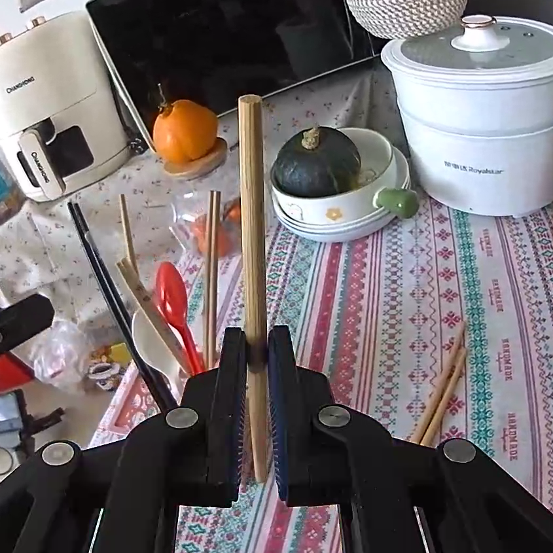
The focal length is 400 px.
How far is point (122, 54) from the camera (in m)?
0.488
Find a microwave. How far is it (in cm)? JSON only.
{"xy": [225, 16], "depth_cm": 49.6}
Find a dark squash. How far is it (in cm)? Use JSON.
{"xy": [320, 163], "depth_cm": 42.8}
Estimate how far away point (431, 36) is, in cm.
40.5
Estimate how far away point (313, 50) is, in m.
0.555
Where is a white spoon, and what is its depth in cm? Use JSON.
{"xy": [149, 343], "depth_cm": 27.4}
